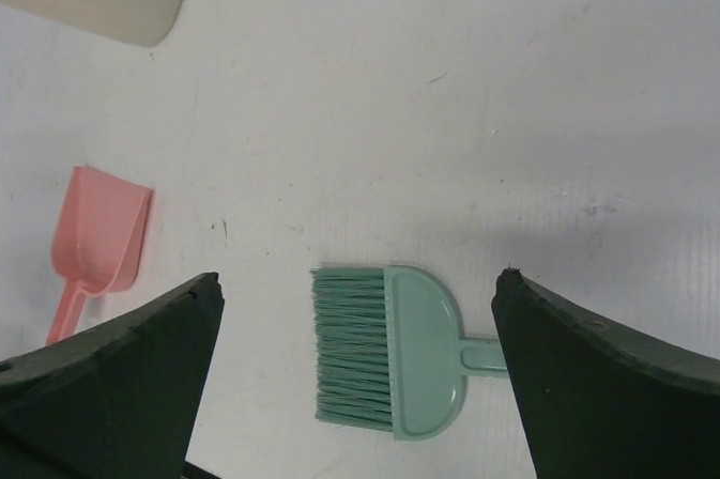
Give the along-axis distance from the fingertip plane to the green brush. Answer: Something like 5.6 cm.
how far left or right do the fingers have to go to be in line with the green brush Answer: Roughly 2.6 cm to the right.
